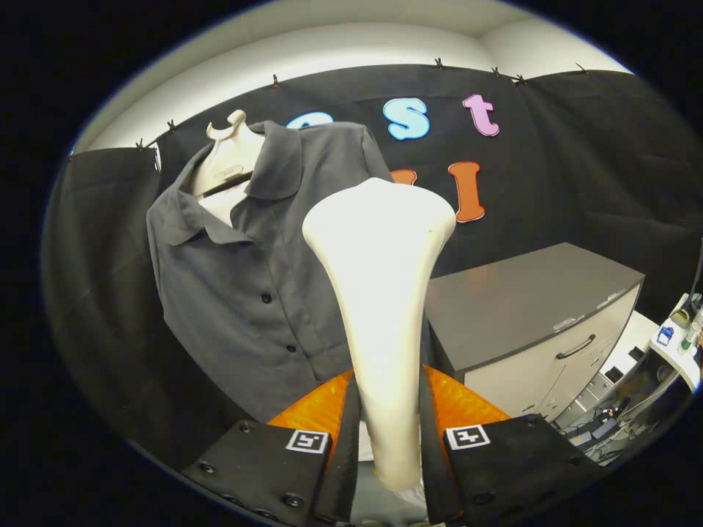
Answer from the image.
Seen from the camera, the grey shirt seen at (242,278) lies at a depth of 394 mm.
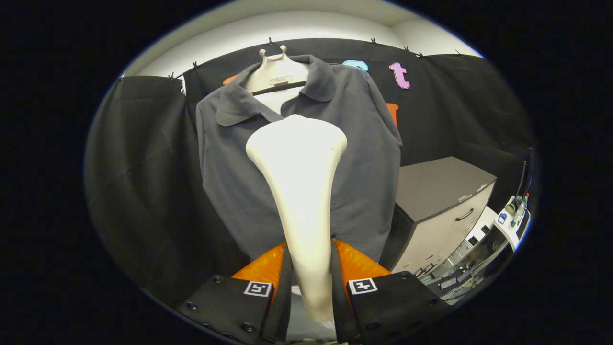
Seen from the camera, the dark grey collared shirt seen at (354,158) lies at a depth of 348 mm.
